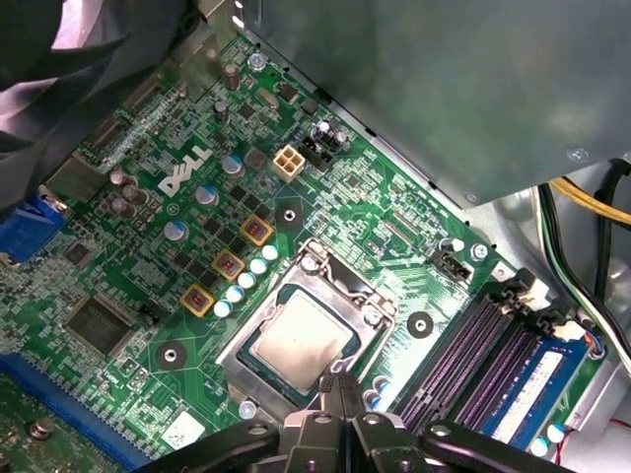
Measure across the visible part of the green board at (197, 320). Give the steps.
Real span ≈ 15.9 cm
Opposite edges: (112, 426), (352, 130)
Span in pixels = √((352 - 112)² + (426 - 130)²) = 381 px
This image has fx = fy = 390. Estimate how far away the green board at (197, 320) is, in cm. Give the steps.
Depth = focal length × real span / span in pixels = 390 × 15.9 / 381 = 16.3 cm
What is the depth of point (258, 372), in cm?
15.9
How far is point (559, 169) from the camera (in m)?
0.126
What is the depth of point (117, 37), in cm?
10.6
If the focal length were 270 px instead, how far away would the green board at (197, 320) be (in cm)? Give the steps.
Depth = focal length × real span / span in pixels = 270 × 15.9 / 381 = 11.3 cm
